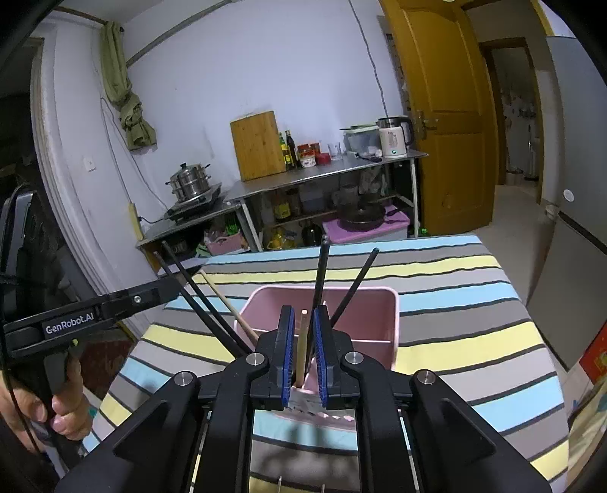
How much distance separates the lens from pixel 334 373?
0.072 metres

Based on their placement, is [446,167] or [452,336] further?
[446,167]

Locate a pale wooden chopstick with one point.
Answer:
(302, 341)

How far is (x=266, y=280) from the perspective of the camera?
1.658 ft

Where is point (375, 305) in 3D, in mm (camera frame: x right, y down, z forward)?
(70, 49, 212)

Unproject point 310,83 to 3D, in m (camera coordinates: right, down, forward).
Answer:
(0.058, -1.162, 1.279)

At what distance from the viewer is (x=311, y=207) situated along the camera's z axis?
1.584 meters

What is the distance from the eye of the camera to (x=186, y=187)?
1.236 m

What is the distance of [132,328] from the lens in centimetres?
111.8

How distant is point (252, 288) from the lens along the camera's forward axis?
1.602 feet

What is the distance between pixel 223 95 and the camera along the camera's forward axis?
1262 millimetres

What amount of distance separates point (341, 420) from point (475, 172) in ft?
6.178

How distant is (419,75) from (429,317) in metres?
1.479

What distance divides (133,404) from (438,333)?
0.514 metres

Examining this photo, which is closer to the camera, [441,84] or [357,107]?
[441,84]

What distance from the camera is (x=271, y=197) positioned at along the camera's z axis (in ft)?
5.006

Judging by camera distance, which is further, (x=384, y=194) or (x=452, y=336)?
(x=384, y=194)

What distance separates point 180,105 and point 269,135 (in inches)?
28.34
